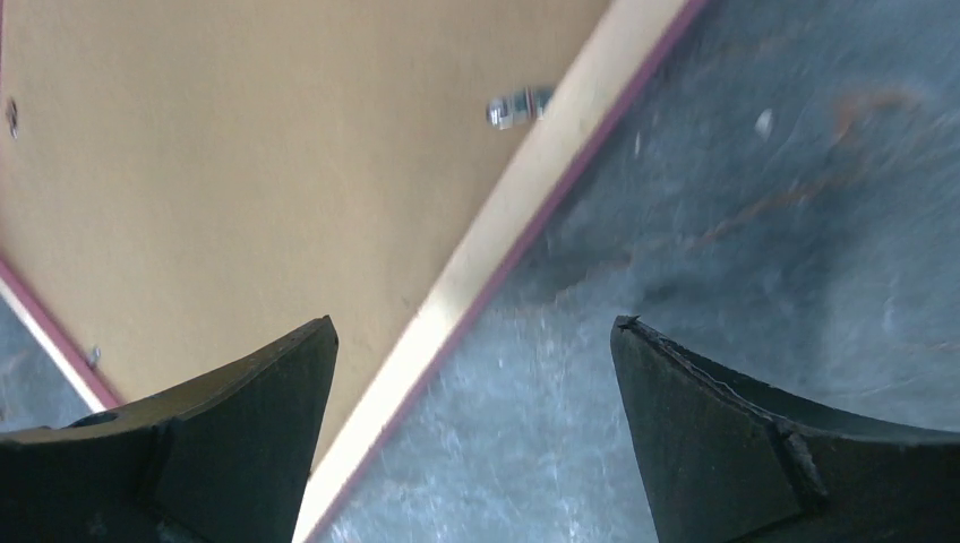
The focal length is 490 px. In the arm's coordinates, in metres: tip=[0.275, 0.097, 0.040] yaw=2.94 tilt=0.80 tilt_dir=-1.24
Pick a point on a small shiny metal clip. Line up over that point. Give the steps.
Small shiny metal clip: at (511, 110)
Going straight down, the gripper lands at: (515, 301)
Gap right in the image ~ -0.001 m
Gap up in the image ~ 0.066 m
Image right, in the arm's axes = (cos(yaw), sin(yaw)) = (cos(2.94), sin(2.94)) = (-0.980, 0.200)
Image up, in the arm's axes = (-sin(yaw), cos(yaw)) = (-0.200, -0.980)
Move = gap right * image right + gap up * image up = -0.001 * (-0.980, 0.200) + 0.066 * (-0.200, -0.980) = (-0.012, -0.065) m
New position = tip + move = (0.275, 0.097) + (-0.012, -0.065) = (0.263, 0.032) m
Distance to move = sqrt((-0.012)**2 + (-0.065)**2) = 0.066 m
Lined up to begin with (within 0.02 m)? 0.066 >= 0.02, so no
